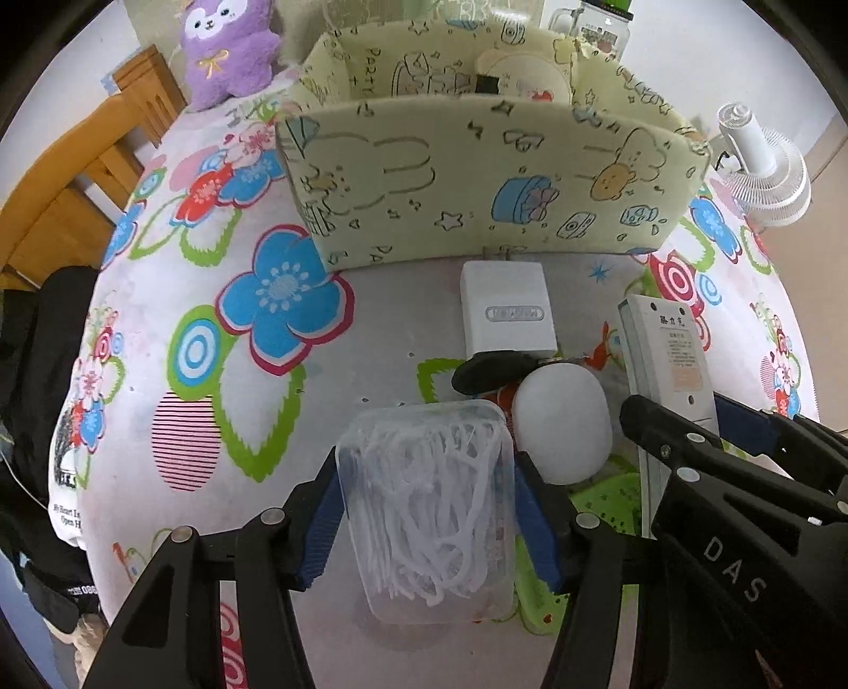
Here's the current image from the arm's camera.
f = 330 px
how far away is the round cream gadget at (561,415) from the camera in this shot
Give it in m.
approx. 0.133 m
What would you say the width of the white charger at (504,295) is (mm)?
approx. 40 mm
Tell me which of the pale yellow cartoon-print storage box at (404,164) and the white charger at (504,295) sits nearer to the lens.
the pale yellow cartoon-print storage box
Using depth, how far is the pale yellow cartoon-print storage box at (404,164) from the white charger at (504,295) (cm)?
approx. 7.1 cm
